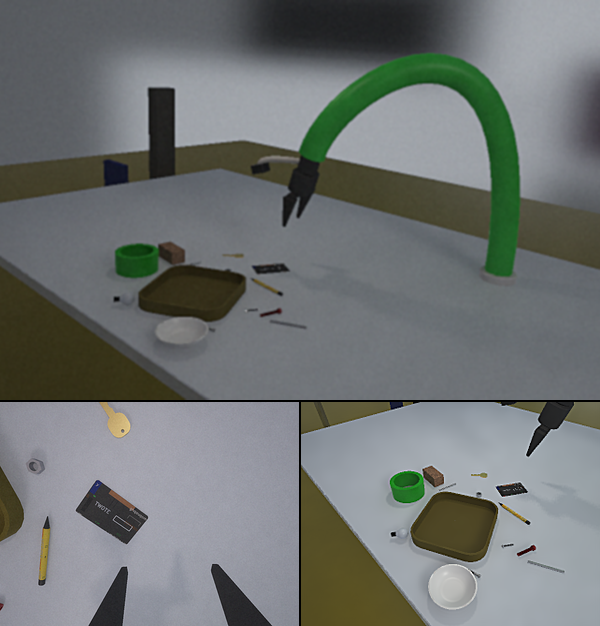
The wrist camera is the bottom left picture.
* **sensor-to-key at pixel (x=116, y=421) distance:** 197 mm
* **the nut at pixel (x=31, y=468) observed depth:** 205 mm
* **point-to-point distance the key at pixel (x=116, y=421)–the pen at pixel (x=44, y=553):** 199 mm
* **distance camera to the pen at pixel (x=44, y=553):** 233 mm
* **greater camera distance (the card at pixel (x=111, y=512), the spot at pixel (x=46, y=620)):** the spot at pixel (x=46, y=620)
